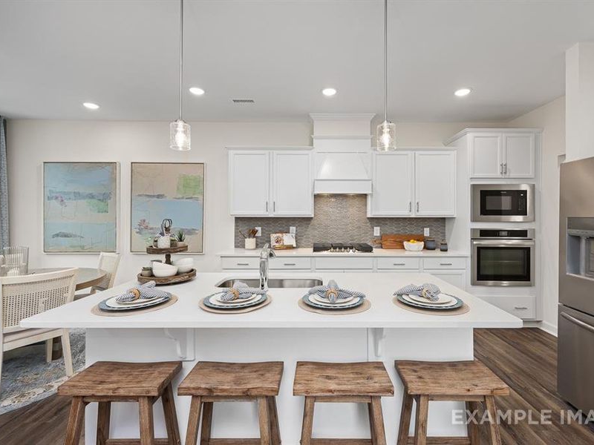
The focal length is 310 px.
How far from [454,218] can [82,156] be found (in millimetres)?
5121

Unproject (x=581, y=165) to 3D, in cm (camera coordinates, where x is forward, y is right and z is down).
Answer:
(198, 192, -39)

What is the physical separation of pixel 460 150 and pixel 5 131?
6.02m

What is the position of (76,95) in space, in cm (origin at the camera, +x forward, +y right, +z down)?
(348, -238, -138)

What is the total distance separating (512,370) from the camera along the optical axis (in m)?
2.62

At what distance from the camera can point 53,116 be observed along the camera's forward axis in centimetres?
423

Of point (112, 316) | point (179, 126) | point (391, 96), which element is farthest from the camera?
point (391, 96)

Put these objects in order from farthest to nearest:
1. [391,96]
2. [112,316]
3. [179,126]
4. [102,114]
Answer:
1. [102,114]
2. [391,96]
3. [179,126]
4. [112,316]

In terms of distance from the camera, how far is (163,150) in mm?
4400

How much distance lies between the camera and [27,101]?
3693 mm

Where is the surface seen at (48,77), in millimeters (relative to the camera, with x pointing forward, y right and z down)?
(3046, -2344, -1374)

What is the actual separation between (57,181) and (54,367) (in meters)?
2.67

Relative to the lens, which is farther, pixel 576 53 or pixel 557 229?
pixel 557 229

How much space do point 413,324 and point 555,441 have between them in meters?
1.46

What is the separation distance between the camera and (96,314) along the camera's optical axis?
145 cm

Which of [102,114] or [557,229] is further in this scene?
[102,114]

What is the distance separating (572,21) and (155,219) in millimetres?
4681

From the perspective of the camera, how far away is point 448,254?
358 centimetres

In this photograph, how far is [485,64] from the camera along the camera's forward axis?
8.42ft

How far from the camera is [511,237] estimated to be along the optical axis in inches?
139

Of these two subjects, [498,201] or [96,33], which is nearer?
[96,33]

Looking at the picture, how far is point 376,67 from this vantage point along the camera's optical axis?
104 inches

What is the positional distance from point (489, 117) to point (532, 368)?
9.93ft
